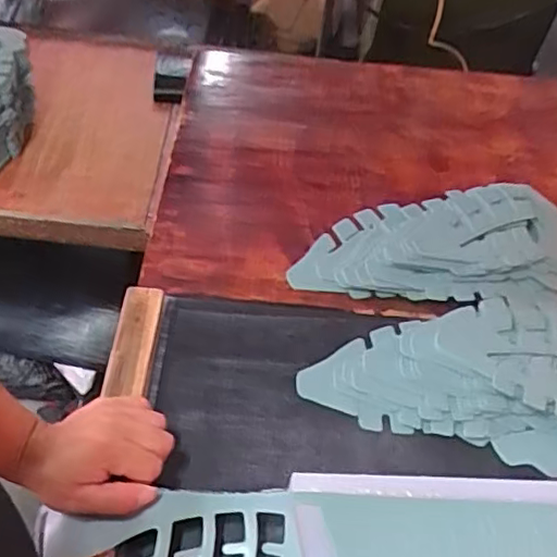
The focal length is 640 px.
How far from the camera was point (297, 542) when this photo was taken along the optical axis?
43.9 centimetres

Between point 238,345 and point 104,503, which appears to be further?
point 238,345

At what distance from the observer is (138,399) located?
19.29 inches

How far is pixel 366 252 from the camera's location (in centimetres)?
64.7

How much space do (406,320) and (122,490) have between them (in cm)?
29.7

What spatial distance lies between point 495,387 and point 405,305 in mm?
118

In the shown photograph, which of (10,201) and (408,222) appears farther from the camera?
(10,201)

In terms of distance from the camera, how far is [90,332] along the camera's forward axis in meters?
1.327

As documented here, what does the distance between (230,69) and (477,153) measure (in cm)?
34.1

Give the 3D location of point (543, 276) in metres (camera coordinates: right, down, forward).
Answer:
(0.251, -0.001, 0.624)

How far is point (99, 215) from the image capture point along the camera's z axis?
0.970 metres

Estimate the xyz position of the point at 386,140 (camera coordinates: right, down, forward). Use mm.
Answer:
(123, -156, 752)

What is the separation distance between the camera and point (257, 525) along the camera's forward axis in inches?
17.85

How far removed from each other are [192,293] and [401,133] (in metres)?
0.338

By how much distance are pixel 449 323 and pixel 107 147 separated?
69.2 cm

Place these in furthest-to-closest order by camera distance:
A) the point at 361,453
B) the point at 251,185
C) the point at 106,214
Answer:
the point at 106,214 → the point at 251,185 → the point at 361,453

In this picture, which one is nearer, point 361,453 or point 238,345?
point 361,453

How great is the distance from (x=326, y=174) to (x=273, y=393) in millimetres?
288

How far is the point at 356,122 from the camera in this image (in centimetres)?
78.3

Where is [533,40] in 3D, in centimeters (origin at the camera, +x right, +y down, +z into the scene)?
(80.7, -75.1, 212.7)

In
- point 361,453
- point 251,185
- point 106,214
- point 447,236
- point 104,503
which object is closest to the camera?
point 104,503

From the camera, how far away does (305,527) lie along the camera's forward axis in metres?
0.443

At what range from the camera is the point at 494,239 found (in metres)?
0.635
